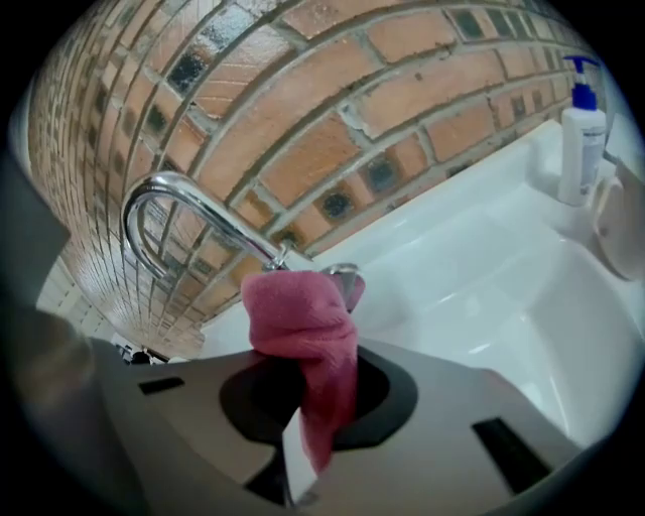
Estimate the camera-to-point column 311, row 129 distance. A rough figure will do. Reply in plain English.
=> From where the picture was taken, point column 311, row 129 is about 127 millimeters away.
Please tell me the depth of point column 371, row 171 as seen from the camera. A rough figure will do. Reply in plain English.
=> The distance between the lens and point column 371, row 171 is 155 millimeters.
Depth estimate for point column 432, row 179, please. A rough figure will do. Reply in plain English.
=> Point column 432, row 179 is at a depth of 156 millimeters.
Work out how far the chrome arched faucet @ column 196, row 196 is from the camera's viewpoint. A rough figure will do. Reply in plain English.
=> The z-distance from the camera to the chrome arched faucet @ column 196, row 196 is 94 millimeters.
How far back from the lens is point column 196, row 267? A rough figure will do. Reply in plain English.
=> Measured from the camera, point column 196, row 267 is 249 millimeters away.
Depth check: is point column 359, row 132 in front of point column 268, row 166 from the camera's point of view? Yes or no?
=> yes
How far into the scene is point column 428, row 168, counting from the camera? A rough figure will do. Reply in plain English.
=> Point column 428, row 168 has a depth from the camera of 148 millimeters.
